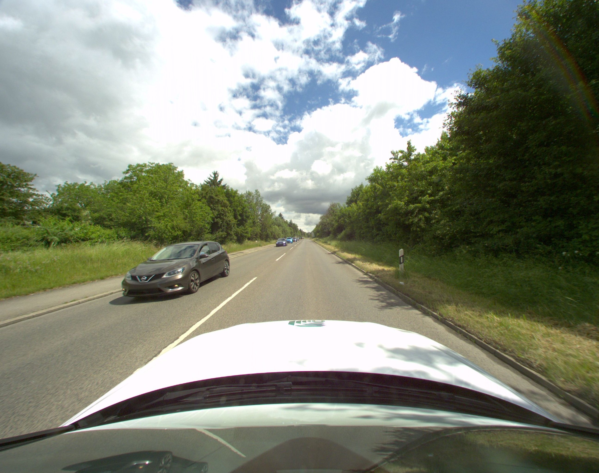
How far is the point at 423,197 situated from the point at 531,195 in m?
4.42

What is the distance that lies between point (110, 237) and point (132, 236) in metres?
1.95

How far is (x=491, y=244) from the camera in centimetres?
822

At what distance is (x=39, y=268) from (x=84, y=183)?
44719 mm

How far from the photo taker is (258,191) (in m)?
59.0

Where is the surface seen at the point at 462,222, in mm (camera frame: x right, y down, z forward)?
(6863, -560, 9688)

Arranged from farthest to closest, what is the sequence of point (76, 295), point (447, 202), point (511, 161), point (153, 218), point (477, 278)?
point (153, 218) > point (447, 202) > point (511, 161) > point (76, 295) > point (477, 278)

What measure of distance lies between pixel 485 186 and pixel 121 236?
23440mm

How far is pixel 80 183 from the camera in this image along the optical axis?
4125 centimetres

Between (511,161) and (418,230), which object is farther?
(418,230)

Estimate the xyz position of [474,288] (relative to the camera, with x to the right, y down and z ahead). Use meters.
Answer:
(4.33, 1.34, 5.68)

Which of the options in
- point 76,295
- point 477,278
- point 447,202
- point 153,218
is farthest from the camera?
point 153,218

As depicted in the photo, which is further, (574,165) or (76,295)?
(76,295)

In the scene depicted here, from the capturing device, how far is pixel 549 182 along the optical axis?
601 cm

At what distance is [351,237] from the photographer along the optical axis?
119ft

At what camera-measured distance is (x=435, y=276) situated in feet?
25.7

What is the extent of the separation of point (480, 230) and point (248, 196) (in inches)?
2161

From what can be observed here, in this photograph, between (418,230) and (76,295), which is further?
(418,230)

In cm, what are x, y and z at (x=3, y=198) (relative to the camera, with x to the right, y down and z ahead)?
(-2168, -258, 1619)

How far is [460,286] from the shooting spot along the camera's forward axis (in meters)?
6.34

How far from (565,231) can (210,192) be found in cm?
3363

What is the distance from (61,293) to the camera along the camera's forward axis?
23.1 feet

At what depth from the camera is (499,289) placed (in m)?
5.01
